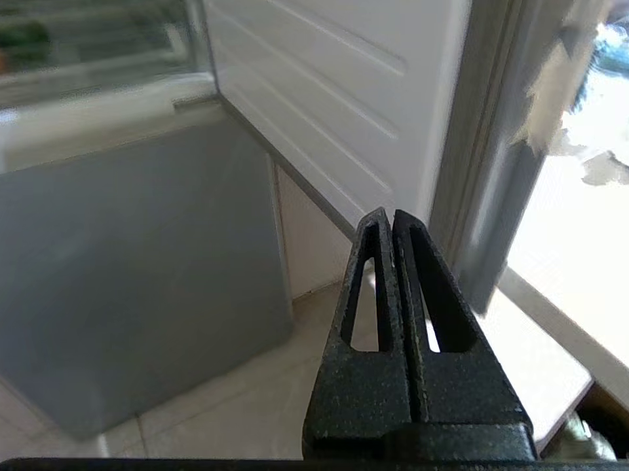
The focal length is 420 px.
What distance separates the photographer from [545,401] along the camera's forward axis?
113.8 cm

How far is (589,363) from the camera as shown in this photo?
14.21 inches

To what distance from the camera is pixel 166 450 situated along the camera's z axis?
111.7cm

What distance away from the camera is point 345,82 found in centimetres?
38.1

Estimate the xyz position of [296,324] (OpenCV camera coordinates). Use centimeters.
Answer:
(-5.8, 28.6, 138.9)

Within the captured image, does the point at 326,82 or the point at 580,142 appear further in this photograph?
the point at 580,142

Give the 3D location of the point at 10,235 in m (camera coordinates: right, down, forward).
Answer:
(-0.490, 0.000, 0.732)

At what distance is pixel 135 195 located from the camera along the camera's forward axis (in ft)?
2.600

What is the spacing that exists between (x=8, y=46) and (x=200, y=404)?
93.0 cm

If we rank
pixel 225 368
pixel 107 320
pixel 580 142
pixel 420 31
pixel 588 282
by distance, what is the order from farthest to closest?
pixel 225 368
pixel 107 320
pixel 580 142
pixel 588 282
pixel 420 31

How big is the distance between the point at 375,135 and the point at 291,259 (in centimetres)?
87.3

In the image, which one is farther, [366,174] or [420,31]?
[366,174]

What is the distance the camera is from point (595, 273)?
15.81 inches

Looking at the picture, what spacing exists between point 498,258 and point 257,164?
0.597 meters

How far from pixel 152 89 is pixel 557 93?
0.691 metres

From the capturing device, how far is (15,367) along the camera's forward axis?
2.944 feet

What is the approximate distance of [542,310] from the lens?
1.293 feet
